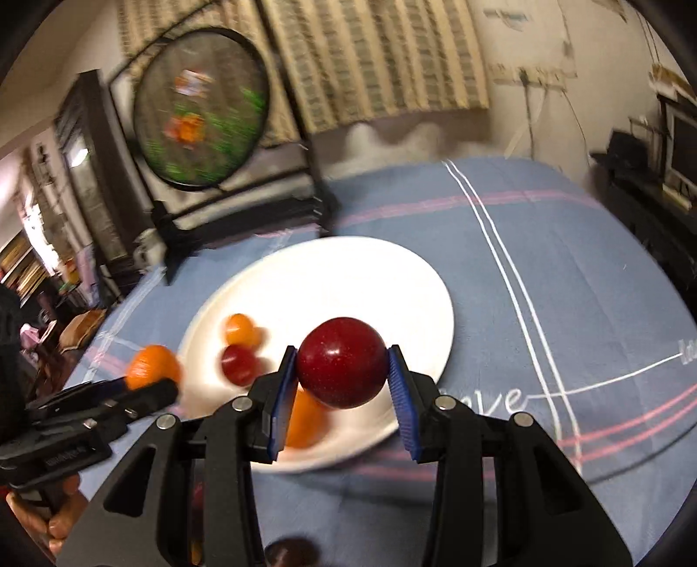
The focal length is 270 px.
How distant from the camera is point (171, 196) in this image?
118.5 cm

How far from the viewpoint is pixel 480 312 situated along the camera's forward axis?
208 millimetres

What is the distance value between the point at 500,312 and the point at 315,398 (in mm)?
175

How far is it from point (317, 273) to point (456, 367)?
0.605 ft

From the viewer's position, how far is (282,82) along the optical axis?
291 millimetres

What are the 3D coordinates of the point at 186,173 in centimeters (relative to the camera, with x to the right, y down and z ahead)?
(-28.3, -19.8, 38.7)

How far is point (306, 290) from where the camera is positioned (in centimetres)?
29.6

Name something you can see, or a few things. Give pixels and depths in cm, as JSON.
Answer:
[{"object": "black stand", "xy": [201, 109], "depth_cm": 31.2}, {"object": "plate", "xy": [348, 271], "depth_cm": 29.0}, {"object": "dark red plum", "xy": [342, 357], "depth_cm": 9.7}]

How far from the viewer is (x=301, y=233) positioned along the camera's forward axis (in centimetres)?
43.2

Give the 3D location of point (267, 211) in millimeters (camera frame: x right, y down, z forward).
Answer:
(-131, -124, 427)

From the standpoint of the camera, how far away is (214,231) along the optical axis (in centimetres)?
45.8

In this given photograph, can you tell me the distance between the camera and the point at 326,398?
0.329 ft

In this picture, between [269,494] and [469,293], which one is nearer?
[269,494]

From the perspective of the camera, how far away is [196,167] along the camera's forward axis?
14.98 inches

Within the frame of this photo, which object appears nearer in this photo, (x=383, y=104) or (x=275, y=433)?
(x=275, y=433)

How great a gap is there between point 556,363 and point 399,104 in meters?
0.904

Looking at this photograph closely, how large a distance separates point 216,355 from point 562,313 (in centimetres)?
33.0

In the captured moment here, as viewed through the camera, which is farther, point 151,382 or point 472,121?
point 472,121
